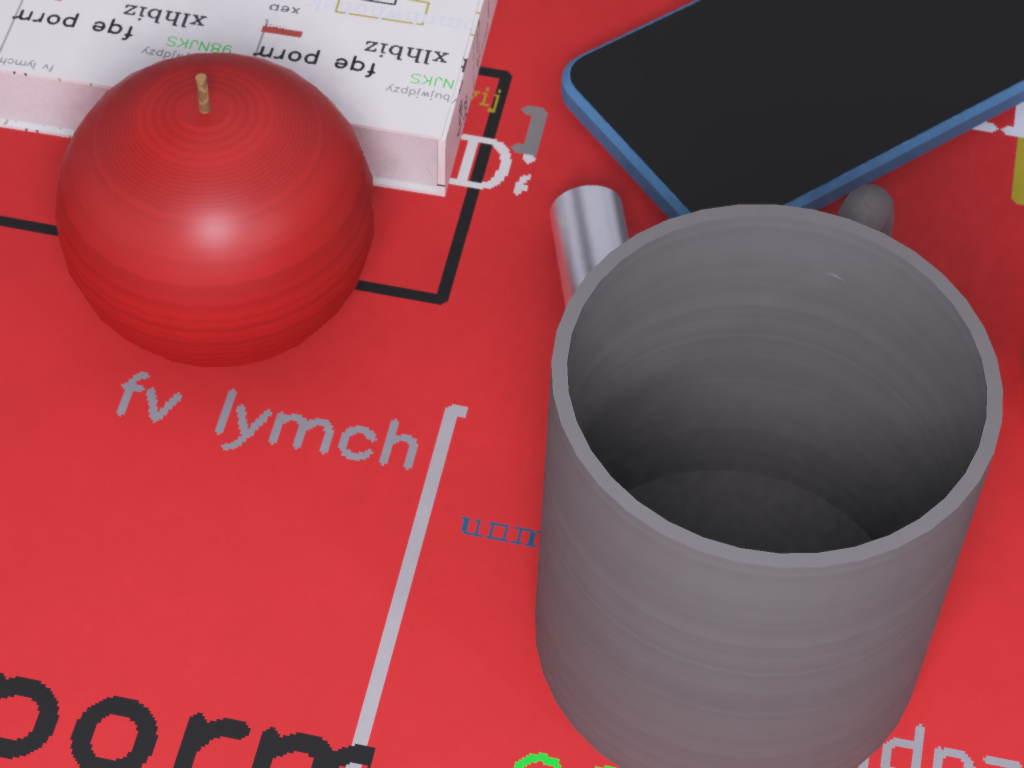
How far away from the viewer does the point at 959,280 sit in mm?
584

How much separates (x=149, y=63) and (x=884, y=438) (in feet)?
0.70

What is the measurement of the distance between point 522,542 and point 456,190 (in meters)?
0.11

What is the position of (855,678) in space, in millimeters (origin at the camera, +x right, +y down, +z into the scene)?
(68, 58, 462)

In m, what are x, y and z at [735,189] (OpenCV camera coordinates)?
(0.057, -0.049, 0.589)

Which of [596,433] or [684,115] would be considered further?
[684,115]

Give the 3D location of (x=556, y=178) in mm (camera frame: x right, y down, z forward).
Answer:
(11, -53, 601)

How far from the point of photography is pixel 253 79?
1.732ft

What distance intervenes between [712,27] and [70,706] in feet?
0.83

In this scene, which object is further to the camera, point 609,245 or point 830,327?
point 609,245

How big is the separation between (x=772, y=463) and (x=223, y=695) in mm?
136

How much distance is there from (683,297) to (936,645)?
4.05 inches

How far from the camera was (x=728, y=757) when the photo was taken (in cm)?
48.1

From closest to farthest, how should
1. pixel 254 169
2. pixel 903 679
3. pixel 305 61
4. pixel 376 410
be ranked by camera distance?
pixel 903 679, pixel 254 169, pixel 376 410, pixel 305 61

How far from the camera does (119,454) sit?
1.793ft

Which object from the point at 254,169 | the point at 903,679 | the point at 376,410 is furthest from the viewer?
the point at 376,410

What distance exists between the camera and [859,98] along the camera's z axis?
609 millimetres

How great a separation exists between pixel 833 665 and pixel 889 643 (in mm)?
13

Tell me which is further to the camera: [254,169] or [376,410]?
[376,410]

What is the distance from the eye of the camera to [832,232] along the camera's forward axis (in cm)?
47.0

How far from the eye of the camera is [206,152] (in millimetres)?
514

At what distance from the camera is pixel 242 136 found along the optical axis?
51.7 centimetres

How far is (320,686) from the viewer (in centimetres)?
51.1
